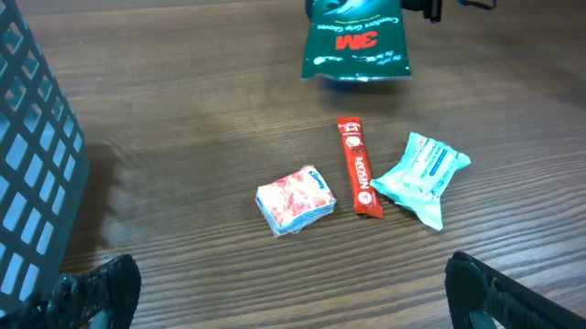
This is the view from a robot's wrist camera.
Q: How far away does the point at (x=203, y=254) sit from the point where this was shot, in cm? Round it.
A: 29 cm
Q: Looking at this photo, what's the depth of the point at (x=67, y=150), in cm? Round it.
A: 28 cm
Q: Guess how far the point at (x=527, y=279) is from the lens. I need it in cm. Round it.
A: 30 cm
